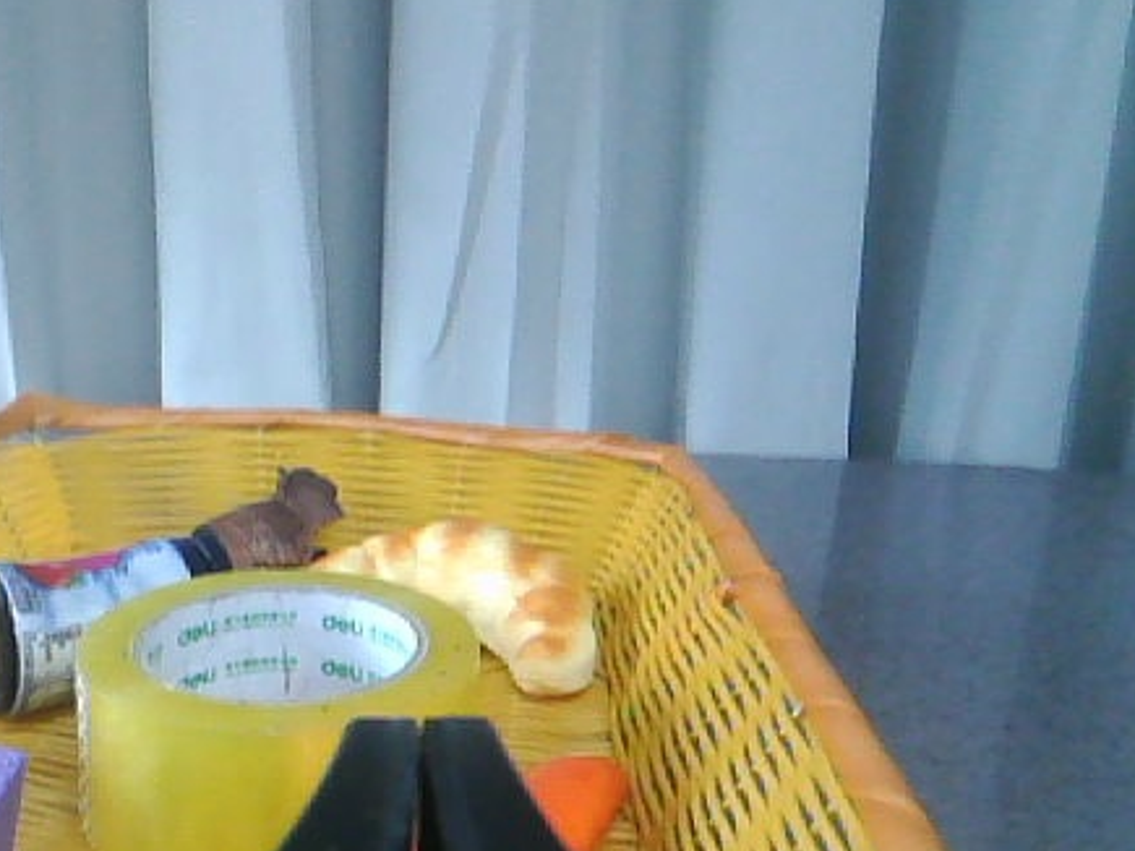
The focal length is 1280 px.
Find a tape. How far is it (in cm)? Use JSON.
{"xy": [173, 716], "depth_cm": 31.1}
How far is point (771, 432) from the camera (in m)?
0.77
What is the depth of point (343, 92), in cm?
73.6
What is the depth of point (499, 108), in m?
0.70
